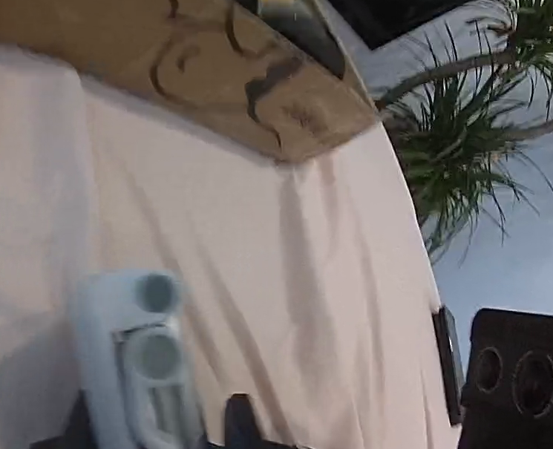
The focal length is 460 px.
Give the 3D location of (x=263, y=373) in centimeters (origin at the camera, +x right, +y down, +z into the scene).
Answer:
(-0.5, 7.7, 23.0)

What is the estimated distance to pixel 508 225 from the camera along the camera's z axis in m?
1.595

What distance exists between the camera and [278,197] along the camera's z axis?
12.49 inches

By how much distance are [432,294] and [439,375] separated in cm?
15.6

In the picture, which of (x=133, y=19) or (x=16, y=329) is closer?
(x=16, y=329)

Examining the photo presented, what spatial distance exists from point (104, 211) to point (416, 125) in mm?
1371

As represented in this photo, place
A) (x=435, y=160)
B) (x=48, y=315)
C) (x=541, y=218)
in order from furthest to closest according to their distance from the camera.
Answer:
(x=541, y=218)
(x=435, y=160)
(x=48, y=315)

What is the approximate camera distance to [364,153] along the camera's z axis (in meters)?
0.610

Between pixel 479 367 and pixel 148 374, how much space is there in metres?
0.135

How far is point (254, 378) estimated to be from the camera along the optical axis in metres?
0.222

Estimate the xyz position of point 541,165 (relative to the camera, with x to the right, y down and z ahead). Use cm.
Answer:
(101.9, -24.6, 151.0)

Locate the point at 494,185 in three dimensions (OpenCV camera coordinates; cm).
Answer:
(74.0, -14.6, 140.4)

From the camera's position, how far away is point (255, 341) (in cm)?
23.5

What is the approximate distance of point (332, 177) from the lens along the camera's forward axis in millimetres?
435

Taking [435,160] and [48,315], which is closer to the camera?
[48,315]

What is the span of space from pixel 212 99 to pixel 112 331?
16.8 centimetres

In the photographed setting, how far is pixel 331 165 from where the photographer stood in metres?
0.447

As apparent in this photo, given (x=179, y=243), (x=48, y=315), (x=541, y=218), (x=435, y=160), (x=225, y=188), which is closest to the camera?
(x=48, y=315)

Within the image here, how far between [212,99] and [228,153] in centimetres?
4.7

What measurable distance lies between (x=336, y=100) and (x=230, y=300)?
5.46 inches

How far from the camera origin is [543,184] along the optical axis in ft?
4.973

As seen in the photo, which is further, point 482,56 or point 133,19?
point 482,56

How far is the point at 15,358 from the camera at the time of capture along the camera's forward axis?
118 millimetres
